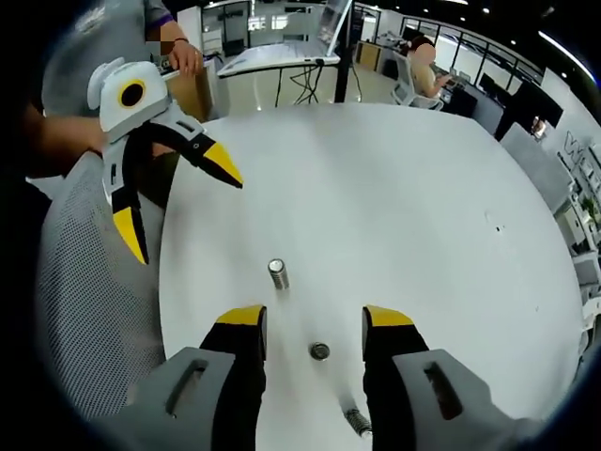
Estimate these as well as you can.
the spring near (278, 272) distance to camera: 16.7 cm.
the spot at pixel (362, 78) depth value: 314.7 cm.
range the spot at pixel (217, 305) to the spring near (278, 272): 9.6 cm.
the spot at pixel (436, 193) depth value: 31.0 cm.
farther from camera (the spot at pixel (408, 305) vs the spot at pixel (436, 186)): The spot at pixel (436, 186).
